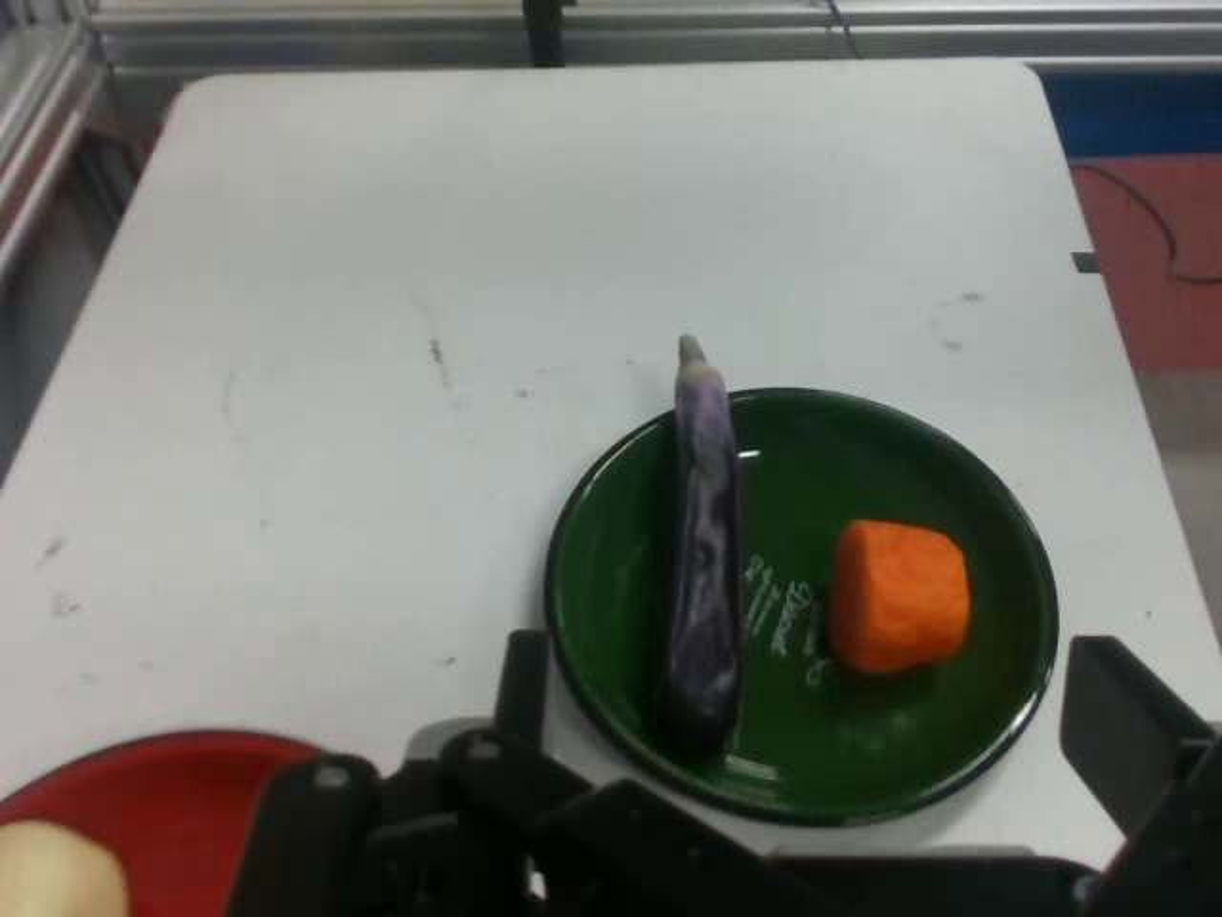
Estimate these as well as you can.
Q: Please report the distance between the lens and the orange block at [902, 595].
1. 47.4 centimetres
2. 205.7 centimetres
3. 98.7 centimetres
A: 1
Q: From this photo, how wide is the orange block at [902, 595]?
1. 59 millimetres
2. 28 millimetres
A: 1
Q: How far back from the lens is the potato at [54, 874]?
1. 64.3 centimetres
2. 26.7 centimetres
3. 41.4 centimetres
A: 3
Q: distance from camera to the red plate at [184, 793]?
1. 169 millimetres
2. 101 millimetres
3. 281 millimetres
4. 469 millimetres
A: 4
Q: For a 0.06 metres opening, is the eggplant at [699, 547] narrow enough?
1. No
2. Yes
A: 2
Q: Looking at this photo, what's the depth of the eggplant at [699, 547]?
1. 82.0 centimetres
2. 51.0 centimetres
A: 2
